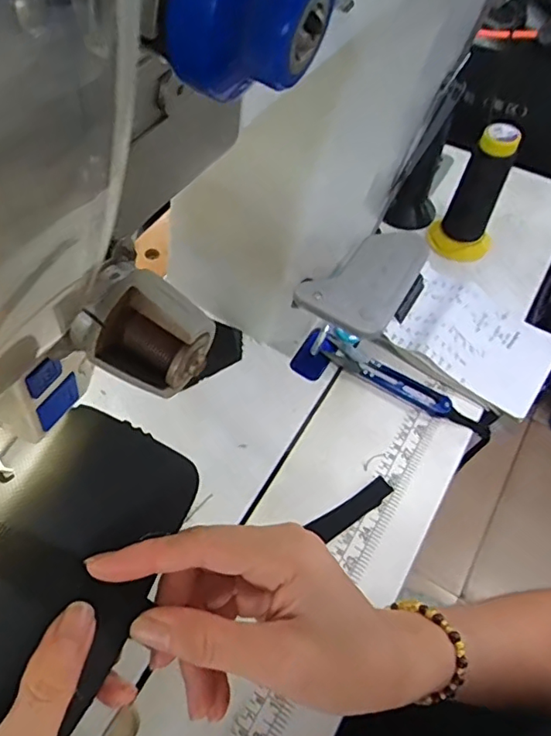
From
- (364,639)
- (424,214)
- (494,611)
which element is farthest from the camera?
(424,214)

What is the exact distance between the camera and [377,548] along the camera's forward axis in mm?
406

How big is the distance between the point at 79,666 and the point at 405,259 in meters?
0.357

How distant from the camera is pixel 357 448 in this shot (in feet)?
1.501

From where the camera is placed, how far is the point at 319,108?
0.294 metres

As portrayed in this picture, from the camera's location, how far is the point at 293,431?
0.457m

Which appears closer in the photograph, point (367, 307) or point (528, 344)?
point (367, 307)

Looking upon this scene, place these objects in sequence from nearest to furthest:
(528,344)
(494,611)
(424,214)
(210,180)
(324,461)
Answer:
(494,611) < (210,180) < (324,461) < (528,344) < (424,214)

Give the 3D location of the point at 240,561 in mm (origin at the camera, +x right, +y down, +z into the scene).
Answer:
(-14, 74, 208)

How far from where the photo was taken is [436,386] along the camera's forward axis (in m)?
0.494

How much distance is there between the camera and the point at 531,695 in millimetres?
303

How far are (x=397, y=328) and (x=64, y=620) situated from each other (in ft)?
1.290

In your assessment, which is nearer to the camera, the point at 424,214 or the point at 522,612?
the point at 522,612

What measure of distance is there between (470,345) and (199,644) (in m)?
0.399

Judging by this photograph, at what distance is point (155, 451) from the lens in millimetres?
222

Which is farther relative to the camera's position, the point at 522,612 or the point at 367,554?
the point at 367,554

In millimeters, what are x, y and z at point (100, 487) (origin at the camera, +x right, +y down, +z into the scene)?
(-70, 48, 214)

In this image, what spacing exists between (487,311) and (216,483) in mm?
312

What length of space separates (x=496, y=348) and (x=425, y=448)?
0.133 m

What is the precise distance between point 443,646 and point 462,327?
0.328 m

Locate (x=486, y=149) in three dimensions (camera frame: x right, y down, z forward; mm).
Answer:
(192, -200, 528)

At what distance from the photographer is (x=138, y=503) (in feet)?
0.723

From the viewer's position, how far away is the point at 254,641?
0.201m
